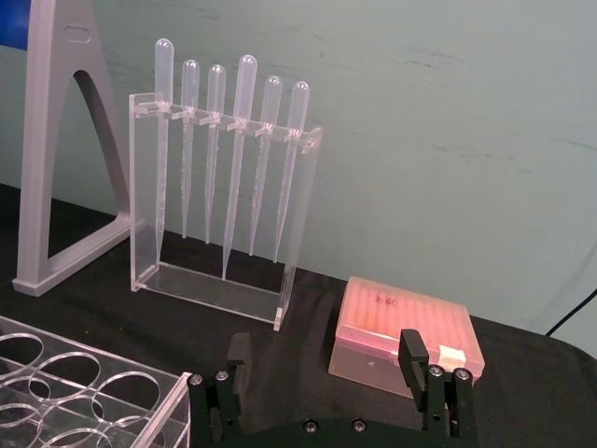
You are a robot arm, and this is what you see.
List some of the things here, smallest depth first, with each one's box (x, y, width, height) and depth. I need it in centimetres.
1. clear plastic transfer pipette: [273, 81, 37, 181]; 27.9 cm
2. clear plastic transfer pipette: [222, 55, 35, 224]; 28.2 cm
3. clear plastic transfer pipette: [249, 76, 34, 180]; 28.4 cm
4. clear plastic transfer pipette: [155, 38, 19, 226]; 28.9 cm
5. clear plastic transfer pipette: [204, 64, 22, 180]; 28.9 cm
6. clear plastic transfer pipette: [181, 60, 19, 178]; 29.1 cm
7. gray plastic stand: [13, 0, 117, 296]; 30.1 cm
8. pink pipette tip box: [329, 277, 155, 121]; 31.9 cm
9. clear acrylic pipette stand: [130, 67, 193, 263]; 33.2 cm

